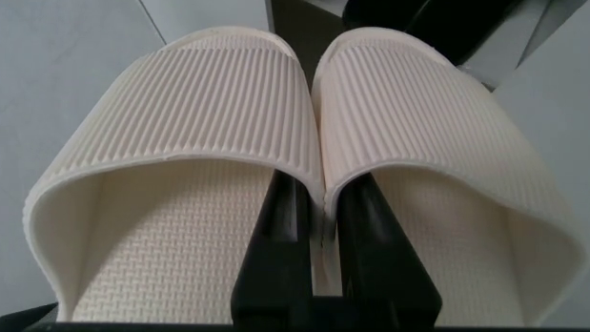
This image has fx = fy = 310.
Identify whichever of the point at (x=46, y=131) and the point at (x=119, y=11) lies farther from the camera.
The point at (x=119, y=11) lies farther out.
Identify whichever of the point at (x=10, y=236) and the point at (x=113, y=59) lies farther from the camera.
The point at (x=113, y=59) lies farther out.
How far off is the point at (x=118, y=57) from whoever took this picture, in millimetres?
849 mm or so.
